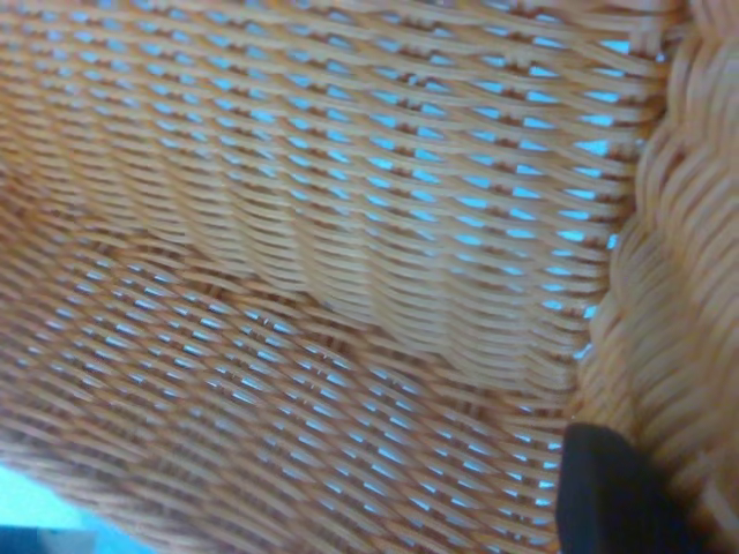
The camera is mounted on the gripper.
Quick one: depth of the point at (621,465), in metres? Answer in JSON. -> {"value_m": 0.104}
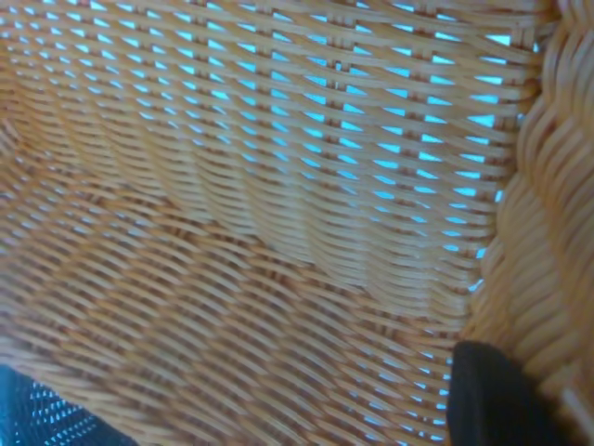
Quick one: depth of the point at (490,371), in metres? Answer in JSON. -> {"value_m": 0.104}
